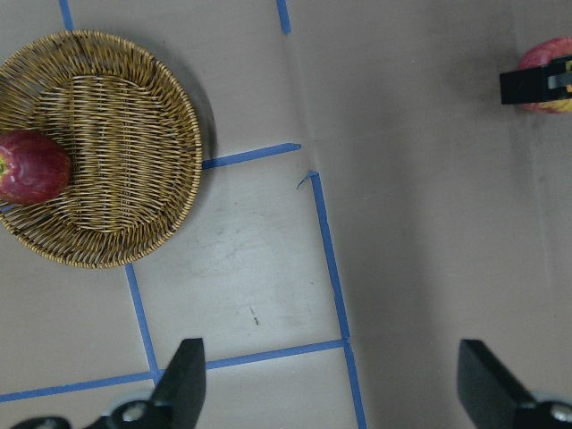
Give me the range from the camera to the spot at pixel (241, 172). (in cm) 46.6 centimetres
please estimate depth for the spot at pixel (19, 275)
(in cm) 49.4 centimetres
Next, the distance between the spot at pixel (106, 293) and the spot at pixel (450, 193). (in cm) 41.1 centimetres
Is the spot at pixel (106, 293) less than 31 centimetres from the camera? Return a boolean. false
What's the z-distance of the spot at pixel (33, 54) from the camera, in cm? 42.6 centimetres
What distance separates the spot at pixel (105, 365) from the camera, in cm? 50.4 centimetres
What's the depth of the spot at pixel (450, 193) in this frame, in cm? 45.8 centimetres
